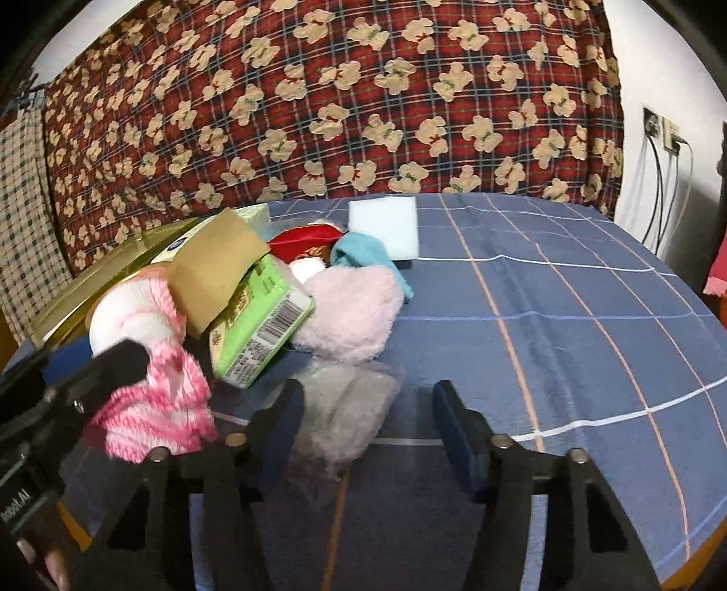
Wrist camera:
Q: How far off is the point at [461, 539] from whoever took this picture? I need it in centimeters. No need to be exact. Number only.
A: 8
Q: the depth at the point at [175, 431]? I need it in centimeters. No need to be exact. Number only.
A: 8
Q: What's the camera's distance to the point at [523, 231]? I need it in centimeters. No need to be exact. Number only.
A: 31
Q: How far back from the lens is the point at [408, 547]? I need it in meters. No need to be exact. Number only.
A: 0.08
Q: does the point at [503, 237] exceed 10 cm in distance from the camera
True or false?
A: True
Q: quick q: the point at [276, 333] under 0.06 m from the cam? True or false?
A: False
